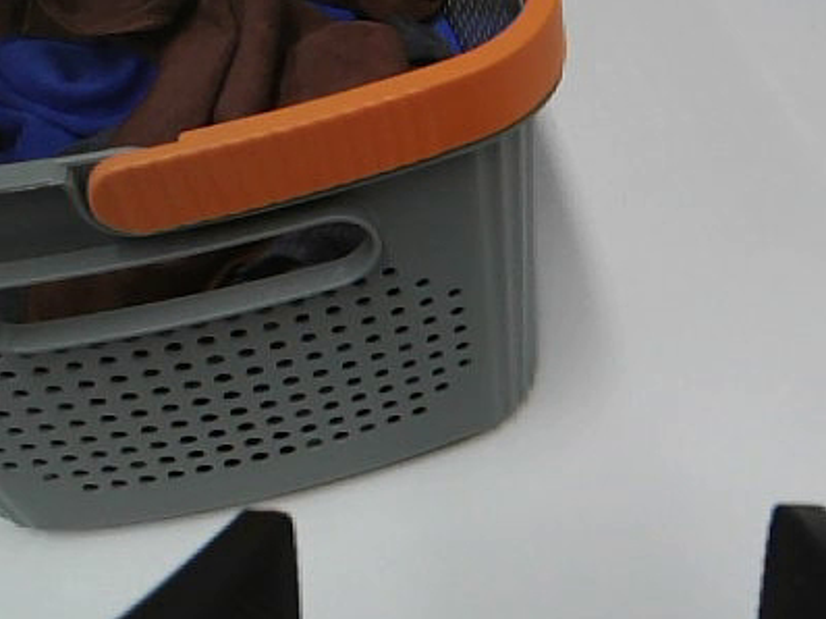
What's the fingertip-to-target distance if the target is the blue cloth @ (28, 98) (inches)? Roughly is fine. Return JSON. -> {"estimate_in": 16}
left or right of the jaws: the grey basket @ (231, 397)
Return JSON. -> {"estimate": "left"}
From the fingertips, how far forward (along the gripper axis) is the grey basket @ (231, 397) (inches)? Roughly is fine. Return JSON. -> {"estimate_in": 9}
